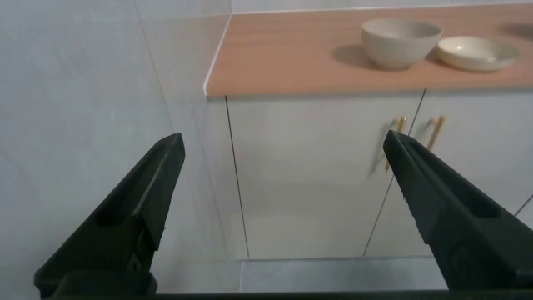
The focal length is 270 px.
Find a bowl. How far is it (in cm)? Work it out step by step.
Location: (400, 41)
Opposite edges: (363, 44), (435, 44)
Size in pixels = 435 − 363 = 72 px
Physical size ≈ 12.6 cm
Distance from the camera = focal length × physical size ÷ size in pixels = 270 × 12.6 ÷ 72 = 47.2 cm
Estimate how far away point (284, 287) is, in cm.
97.3
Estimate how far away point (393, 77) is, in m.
0.510
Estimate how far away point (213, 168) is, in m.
0.554
